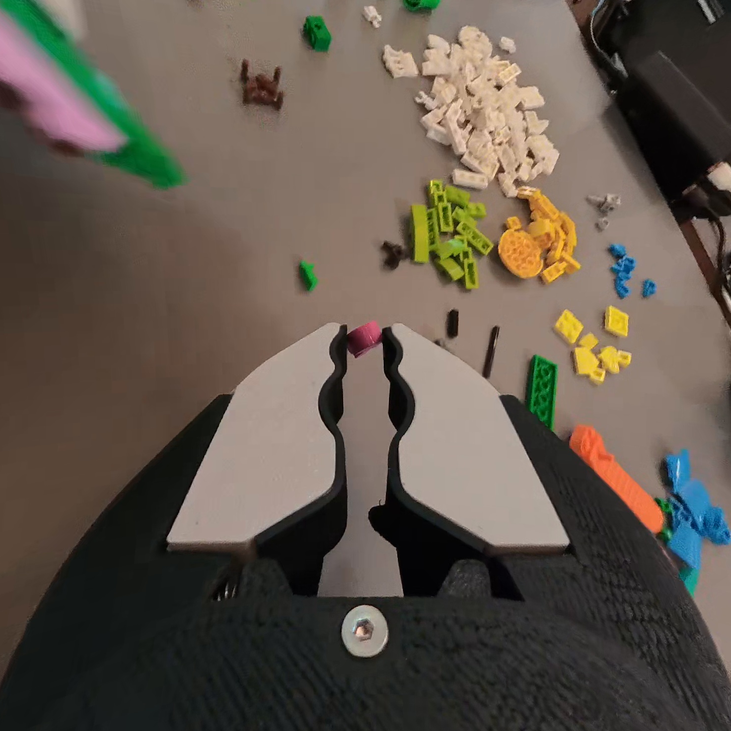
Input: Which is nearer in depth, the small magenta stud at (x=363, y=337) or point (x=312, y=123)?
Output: The small magenta stud at (x=363, y=337) is closer to the camera.
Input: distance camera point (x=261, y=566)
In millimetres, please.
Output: 61 millimetres or so.
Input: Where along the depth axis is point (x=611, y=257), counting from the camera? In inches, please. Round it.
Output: Depth: 11 inches.
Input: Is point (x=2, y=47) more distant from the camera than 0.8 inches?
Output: yes
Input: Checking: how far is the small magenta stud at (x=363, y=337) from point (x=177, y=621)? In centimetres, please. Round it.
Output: Straight line: 10 centimetres.
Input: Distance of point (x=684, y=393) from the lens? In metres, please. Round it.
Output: Approximately 0.27 metres.
